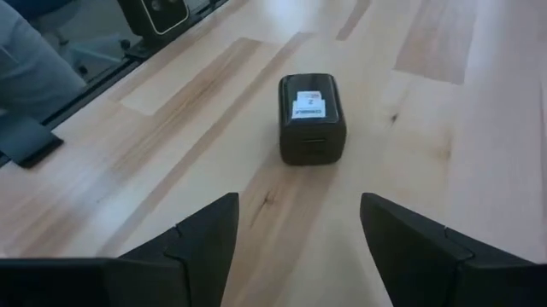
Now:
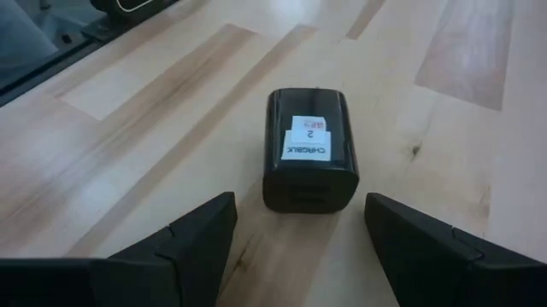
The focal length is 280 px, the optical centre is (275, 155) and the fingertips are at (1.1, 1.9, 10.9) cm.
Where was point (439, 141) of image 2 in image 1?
[414, 109]
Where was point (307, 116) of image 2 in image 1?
[307, 91]
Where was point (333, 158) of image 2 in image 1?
[327, 115]
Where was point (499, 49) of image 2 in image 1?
[463, 39]
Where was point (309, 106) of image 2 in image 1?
[309, 84]
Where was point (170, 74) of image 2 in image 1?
[199, 78]
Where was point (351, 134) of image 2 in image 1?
[340, 101]
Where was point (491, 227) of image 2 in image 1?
[452, 166]
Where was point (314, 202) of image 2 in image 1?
[317, 152]
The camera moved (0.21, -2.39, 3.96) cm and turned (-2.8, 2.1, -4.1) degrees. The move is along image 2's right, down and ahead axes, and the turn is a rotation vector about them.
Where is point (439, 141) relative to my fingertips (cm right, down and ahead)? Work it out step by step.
Match in image 1: (414, 109)
Lens distortion: small
Corrected for the turn = (414, 109) rotated by (2.8, -2.1, 4.1) degrees = (406, 105)
Shift in y = 105 - 141 = -36 px
Pixels from centre = 105 - 155 = -50 px
Depth = (focal length · move down - pixels from centre · move ahead) / shift = (280 · (-2.39) - (-50) · 3.96) / (-36) = (-669.2 - (-198)) / (-36) = -471.2 / (-36) = 13.1 cm
Right of the camera = (x - centre x) · depth / focal length = (439 - 275) · 13.1 / 280 = 7.7 cm
Down from the camera = (y - centre y) · depth / focal length = (141 - 155) · 13.1 / 280 = -0.7 cm
From the fingertips = (right, down, depth) - fingertips = (7.7, -0.7, 13.1) - (1.1, 1.9, 10.9) = (6.6, -2.6, 2.2) cm
Would the fingertips close on that exact spot? no
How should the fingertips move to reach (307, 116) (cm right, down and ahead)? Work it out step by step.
Match in image 1: (307, 91)
Lens distortion: small
Corrected for the turn = (307, 91) rotated by (2.8, -2.1, 4.1) degrees = (302, 79)
Shift in y = 79 - 116 = -37 px
Pixels from centre = 79 - 155 = -76 px
Depth = (focal length · move down - pixels from centre · move ahead) / shift = (280 · (-2.39) - (-76) · 3.96) / (-37) = (-669.2 - (-300.96)) / (-37) = -368.24 / (-37) = 10.0 cm
Right of the camera = (x - centre x) · depth / focal length = (307 - 275) · 10.0 / 280 = 1.1 cm
Down from the camera = (y - centre y) · depth / focal length = (116 - 155) · 10.0 / 280 = -1.4 cm
From the fingertips = (right, down, depth) - fingertips = (1.1, -1.4, 10.0) - (1.1, 1.9, 10.9) = (0.0, -3.3, -0.9) cm
Would the fingertips close on that exact spot? no
